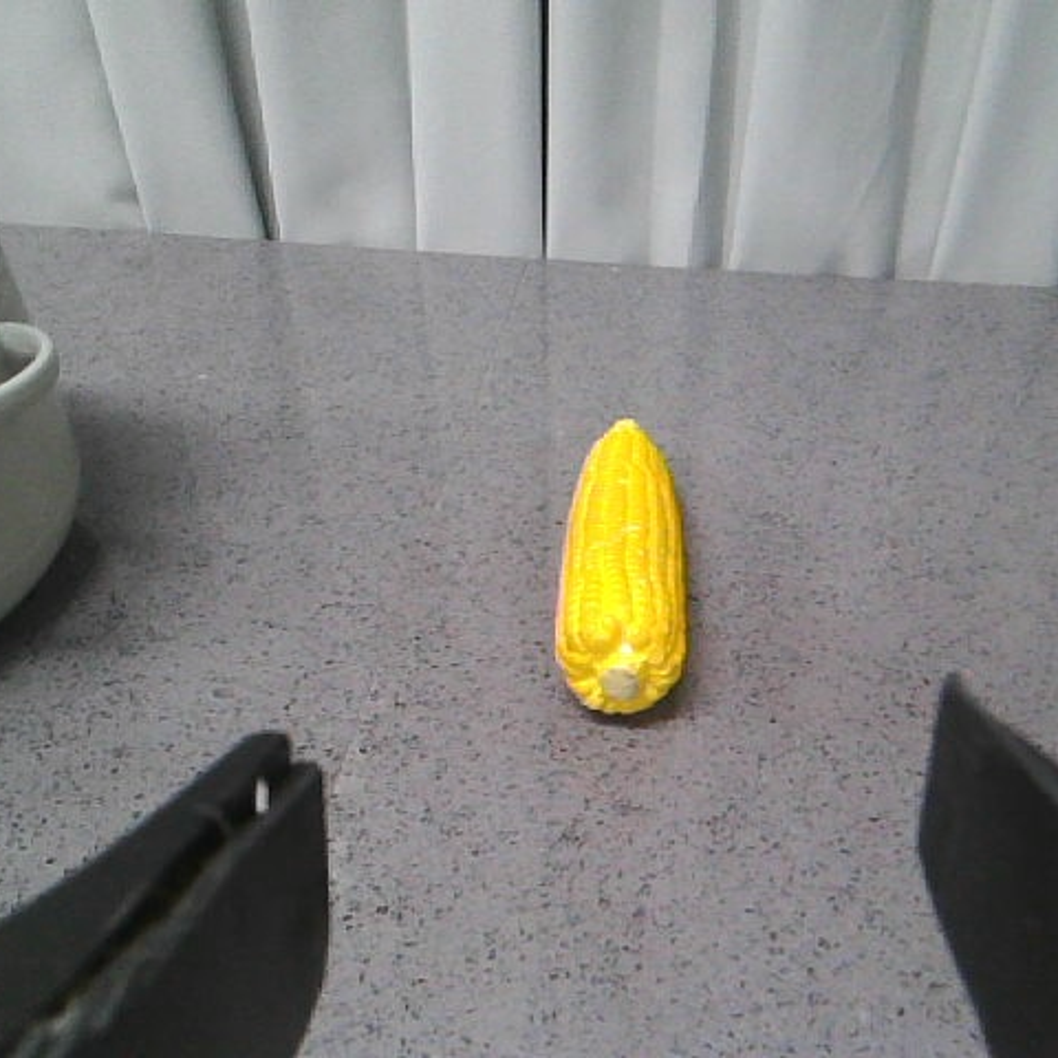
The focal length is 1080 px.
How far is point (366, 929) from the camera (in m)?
0.333
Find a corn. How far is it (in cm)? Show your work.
Pixel: (620, 611)
Endpoints: (563, 566), (684, 566)
Size in pixels = 684 - 563 = 121 px
Actual size: about 4.7 cm
Depth = focal length * actual size / size in pixels = 1080 * 4.7 / 121 = 42.0 cm
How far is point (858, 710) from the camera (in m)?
0.414
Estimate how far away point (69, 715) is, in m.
0.401
